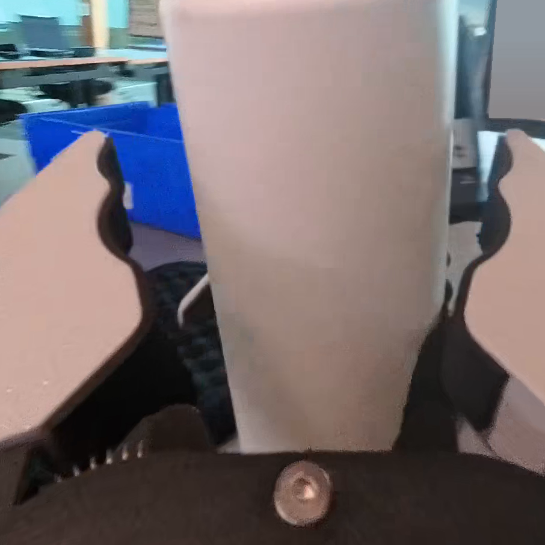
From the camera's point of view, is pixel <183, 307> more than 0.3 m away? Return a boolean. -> false
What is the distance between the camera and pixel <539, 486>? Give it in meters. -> 0.054 m
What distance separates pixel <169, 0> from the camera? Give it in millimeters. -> 95 mm
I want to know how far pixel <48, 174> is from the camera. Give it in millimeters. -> 105 mm
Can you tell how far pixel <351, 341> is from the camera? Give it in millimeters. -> 123 mm
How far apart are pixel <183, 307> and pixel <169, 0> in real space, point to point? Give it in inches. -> 4.2 in
